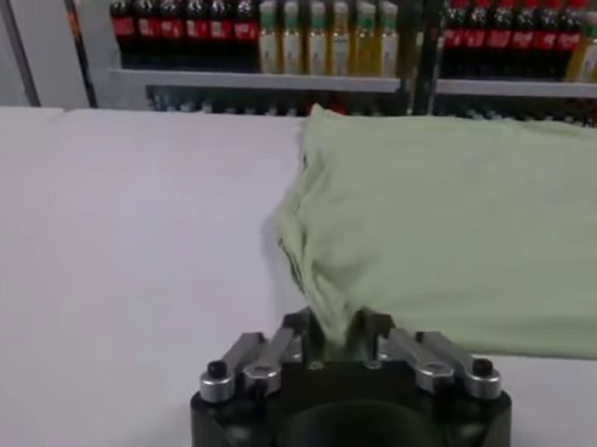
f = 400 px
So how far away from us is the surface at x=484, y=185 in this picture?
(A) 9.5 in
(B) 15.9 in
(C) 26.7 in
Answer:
B
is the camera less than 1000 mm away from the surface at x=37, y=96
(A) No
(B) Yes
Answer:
A
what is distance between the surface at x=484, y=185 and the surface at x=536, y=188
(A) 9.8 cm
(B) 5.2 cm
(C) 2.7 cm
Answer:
B
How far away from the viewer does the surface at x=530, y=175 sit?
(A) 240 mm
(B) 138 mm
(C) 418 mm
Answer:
C
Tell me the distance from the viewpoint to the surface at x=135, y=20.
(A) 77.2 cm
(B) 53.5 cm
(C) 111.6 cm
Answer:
C
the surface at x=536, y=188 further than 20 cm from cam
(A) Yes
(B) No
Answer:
A
